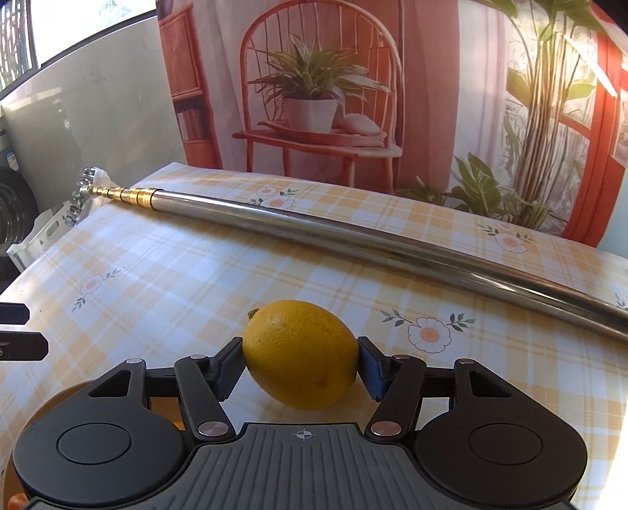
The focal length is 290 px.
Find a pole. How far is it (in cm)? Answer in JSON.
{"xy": [353, 239], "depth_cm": 23.3}
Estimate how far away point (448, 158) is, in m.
0.51
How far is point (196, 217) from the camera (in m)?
0.32
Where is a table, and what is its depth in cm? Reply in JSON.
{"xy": [165, 282], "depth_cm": 24.8}
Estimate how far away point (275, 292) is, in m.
0.23
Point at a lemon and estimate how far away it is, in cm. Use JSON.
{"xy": [300, 353], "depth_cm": 11.2}
